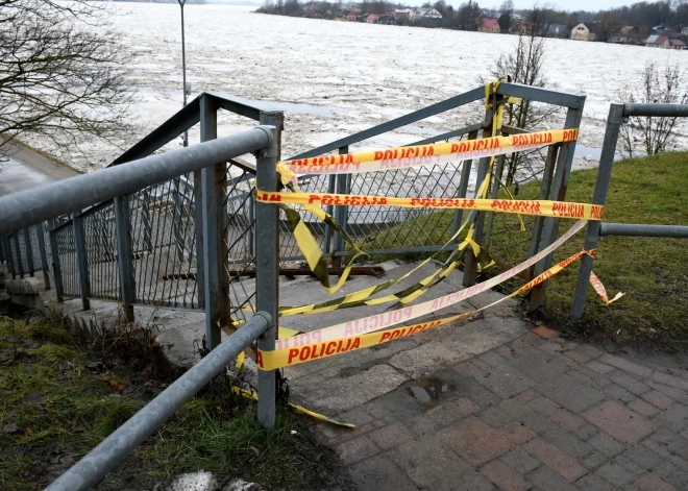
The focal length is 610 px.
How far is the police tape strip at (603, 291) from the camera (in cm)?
414.1
